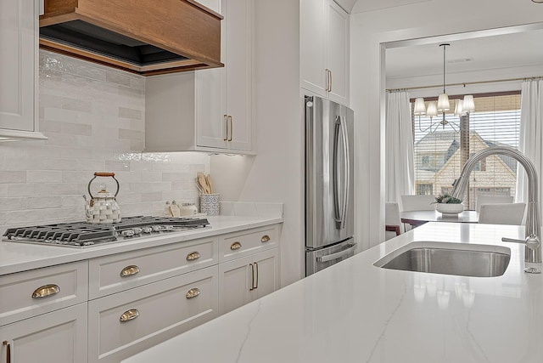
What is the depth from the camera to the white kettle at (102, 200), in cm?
236.7
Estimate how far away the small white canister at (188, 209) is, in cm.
320.9
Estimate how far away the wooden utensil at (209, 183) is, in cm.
361.1
